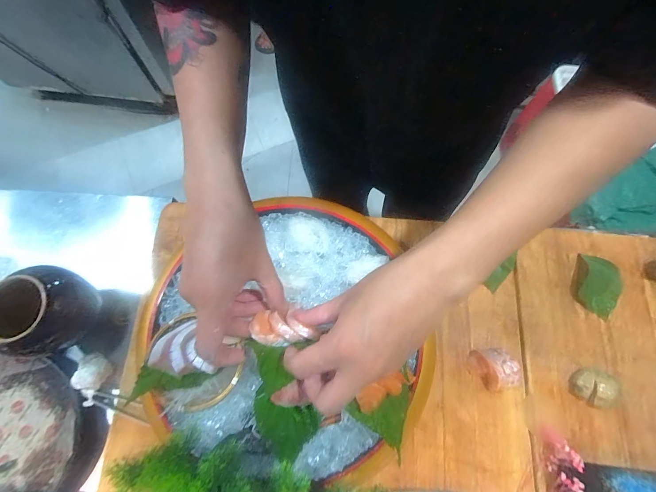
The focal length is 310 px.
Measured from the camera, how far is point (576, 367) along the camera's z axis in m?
0.39

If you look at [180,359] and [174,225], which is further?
[174,225]

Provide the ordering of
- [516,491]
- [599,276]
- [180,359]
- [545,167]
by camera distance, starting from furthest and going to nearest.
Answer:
[599,276] > [516,491] > [180,359] > [545,167]

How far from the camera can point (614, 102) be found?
228mm

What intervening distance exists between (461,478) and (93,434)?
0.45 meters

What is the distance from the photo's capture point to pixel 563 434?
14.41 inches

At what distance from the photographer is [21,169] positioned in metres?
1.40

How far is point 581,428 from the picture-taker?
1.216ft

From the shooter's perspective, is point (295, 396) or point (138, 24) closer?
point (295, 396)

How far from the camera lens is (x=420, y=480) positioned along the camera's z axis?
0.36 meters

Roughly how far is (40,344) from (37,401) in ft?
0.36

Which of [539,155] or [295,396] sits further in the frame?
[295,396]

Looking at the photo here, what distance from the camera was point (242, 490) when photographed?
0.759ft

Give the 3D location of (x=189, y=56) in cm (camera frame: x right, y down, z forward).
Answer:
(-12.2, -16.7, 27.5)

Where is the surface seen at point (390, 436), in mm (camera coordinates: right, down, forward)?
(54, 164, 269)

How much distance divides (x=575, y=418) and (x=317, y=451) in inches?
12.33

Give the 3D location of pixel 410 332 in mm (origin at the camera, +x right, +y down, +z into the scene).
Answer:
(61, 63, 229)

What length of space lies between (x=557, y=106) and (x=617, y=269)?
1.018 feet

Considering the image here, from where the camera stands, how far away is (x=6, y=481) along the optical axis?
374mm

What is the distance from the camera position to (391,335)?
22.5 centimetres

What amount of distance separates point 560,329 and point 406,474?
26.7cm

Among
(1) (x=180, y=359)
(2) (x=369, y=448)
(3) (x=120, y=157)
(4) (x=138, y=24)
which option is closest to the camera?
(1) (x=180, y=359)

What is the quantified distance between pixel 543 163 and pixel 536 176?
1.2cm
